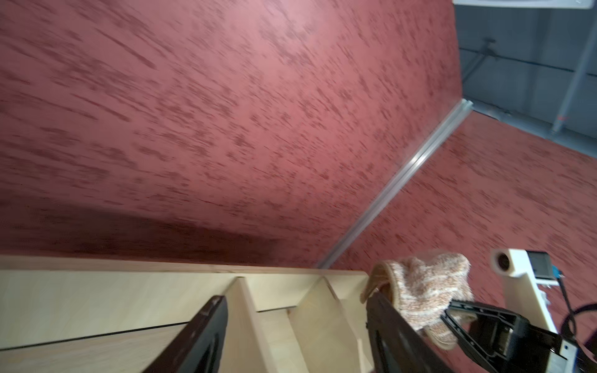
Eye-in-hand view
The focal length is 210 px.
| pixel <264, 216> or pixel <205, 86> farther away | pixel <264, 216> |
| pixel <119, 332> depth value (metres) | 0.232 |
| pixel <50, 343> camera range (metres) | 0.196 |
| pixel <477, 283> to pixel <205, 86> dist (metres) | 0.855 |
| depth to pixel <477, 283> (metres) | 0.623 |
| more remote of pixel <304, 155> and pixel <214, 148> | pixel <304, 155> |
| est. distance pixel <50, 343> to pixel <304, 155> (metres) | 0.471 |
